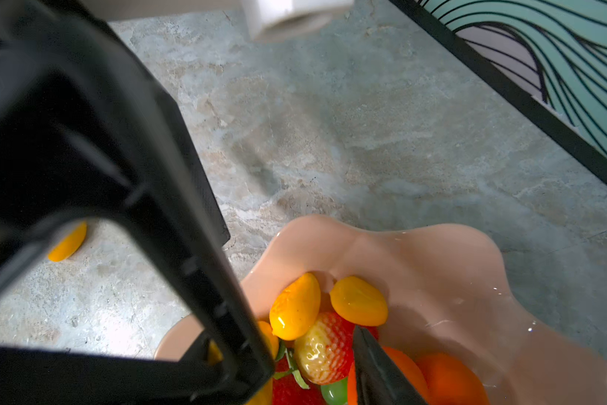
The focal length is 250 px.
The left/right gap between the gripper fingers and the fruit bowl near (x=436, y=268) measures 9.5 centimetres to the right.
The left/right gap between the gripper fingers and the small yellow-orange oval fruit near (x=69, y=245) measures 17.4 centimetres to the left.
The image puts the small yellow-orange oval fruit near (x=69, y=245) at a depth of 20.5 centimetres.
Projected onto the approach axis, the distance from the fingertips to the fruit bowl comes to 5.8 centimetres.
